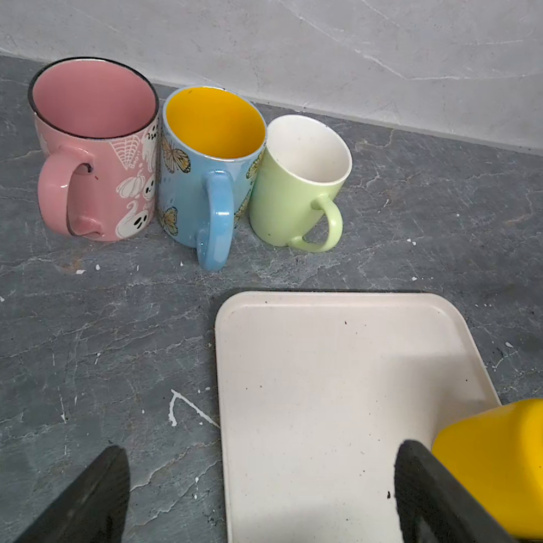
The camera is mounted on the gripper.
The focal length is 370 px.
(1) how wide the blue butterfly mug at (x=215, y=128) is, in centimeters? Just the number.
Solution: 7.6
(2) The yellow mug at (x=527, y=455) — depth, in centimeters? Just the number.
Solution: 23.6
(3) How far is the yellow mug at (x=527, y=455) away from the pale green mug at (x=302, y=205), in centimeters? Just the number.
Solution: 22.9
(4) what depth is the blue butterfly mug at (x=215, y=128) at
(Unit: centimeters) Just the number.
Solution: 33.3
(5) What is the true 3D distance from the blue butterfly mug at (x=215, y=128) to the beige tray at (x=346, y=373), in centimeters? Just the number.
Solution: 24.0
